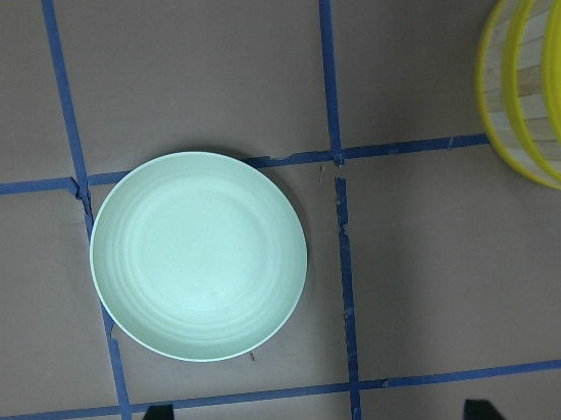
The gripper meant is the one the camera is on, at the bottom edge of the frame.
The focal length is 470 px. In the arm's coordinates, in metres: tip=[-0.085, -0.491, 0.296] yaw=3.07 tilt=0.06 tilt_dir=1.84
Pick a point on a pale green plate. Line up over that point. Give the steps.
Pale green plate: at (200, 256)
Spot straight below the gripper: (287, 254)
Gap right in the image ~ -0.084 m
Gap up in the image ~ -0.002 m
Image right, in the arm's axes = (cos(yaw), sin(yaw)) = (cos(3.07), sin(3.07)) = (-0.997, 0.072)
Image up, in the arm's axes = (-sin(yaw), cos(yaw)) = (-0.072, -0.997)
Move = gap right * image right + gap up * image up = -0.084 * (-0.997, 0.072) + (-0.002) * (-0.072, -0.997) = (0.084, -0.004) m
Goal = tip + move = (-0.085, -0.491) + (0.084, -0.004) = (-0.001, -0.495) m
Distance to move = sqrt(0.084**2 + (-0.004)**2) = 0.084 m
Lined up to begin with (within 0.02 m)? 0.084 >= 0.02, so no
